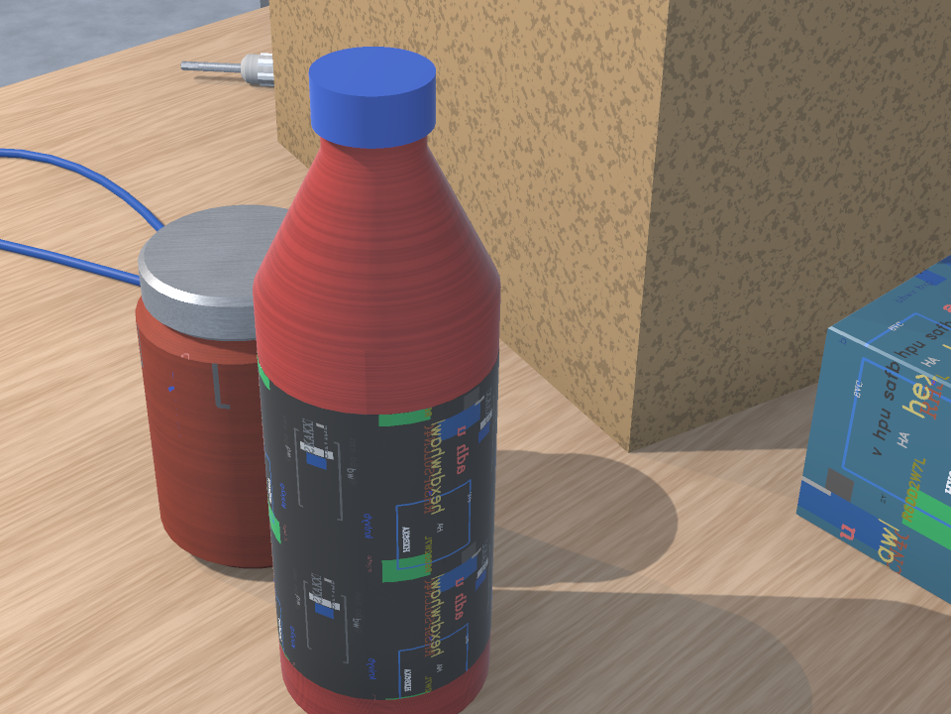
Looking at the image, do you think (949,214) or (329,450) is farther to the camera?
(949,214)

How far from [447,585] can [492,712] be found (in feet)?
0.179

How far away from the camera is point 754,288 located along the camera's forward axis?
1.781 ft

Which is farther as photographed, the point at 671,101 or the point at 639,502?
the point at 639,502

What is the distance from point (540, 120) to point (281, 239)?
0.188 meters

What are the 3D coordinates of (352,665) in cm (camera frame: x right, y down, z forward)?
(-3.4, 8.6, 42.1)

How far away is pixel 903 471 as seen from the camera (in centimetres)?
47.9

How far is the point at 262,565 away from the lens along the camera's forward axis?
0.487 meters

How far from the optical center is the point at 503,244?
58.9 centimetres

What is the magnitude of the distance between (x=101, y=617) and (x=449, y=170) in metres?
0.233

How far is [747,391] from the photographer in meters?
0.570

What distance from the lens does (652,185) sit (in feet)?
1.611

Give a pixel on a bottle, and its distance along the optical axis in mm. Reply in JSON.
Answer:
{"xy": [379, 406], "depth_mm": 372}

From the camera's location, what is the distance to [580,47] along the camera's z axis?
50.5 centimetres

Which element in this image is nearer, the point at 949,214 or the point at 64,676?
the point at 64,676

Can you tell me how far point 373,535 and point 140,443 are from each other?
0.184 m

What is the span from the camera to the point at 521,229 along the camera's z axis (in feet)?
1.880

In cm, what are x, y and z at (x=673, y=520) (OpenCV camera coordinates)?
(6.8, 5.6, 51.9)
